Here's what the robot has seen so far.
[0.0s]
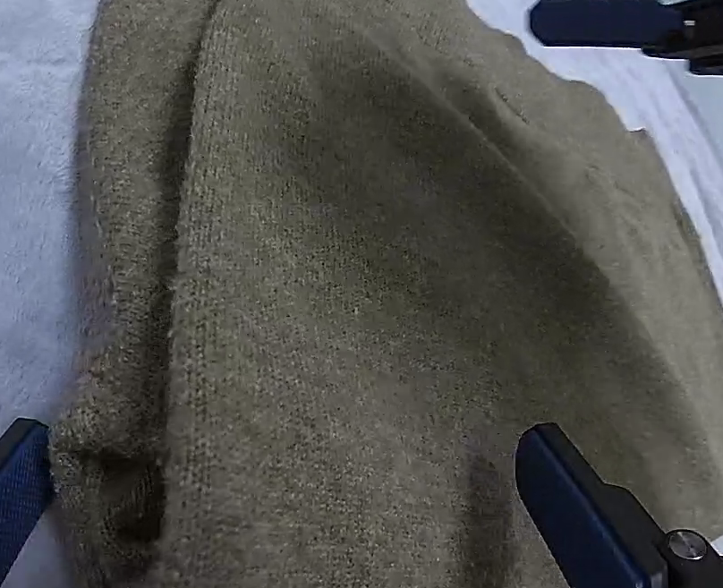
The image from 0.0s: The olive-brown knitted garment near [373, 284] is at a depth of 0.131m.
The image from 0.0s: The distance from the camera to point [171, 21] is 0.126m.
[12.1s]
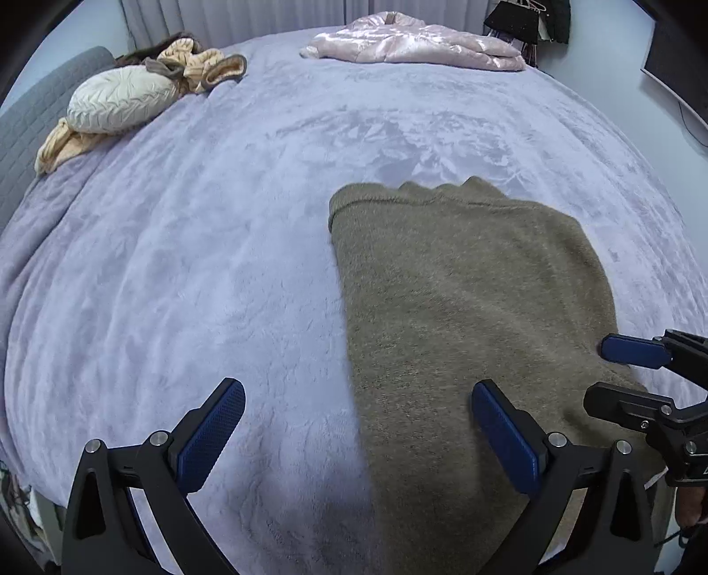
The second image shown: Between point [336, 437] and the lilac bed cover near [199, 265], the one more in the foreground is point [336, 437].
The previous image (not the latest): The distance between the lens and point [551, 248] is 0.181m.
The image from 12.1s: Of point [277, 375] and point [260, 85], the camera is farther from point [260, 85].
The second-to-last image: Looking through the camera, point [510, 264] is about 0.167m away.
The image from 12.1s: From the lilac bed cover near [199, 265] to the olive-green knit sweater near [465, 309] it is 0.241m.
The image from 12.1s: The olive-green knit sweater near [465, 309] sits 0.143m from the camera.
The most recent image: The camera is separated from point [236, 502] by 0.139m.
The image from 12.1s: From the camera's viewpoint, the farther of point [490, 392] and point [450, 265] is point [450, 265].
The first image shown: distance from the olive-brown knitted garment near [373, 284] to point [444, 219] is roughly 0.038m
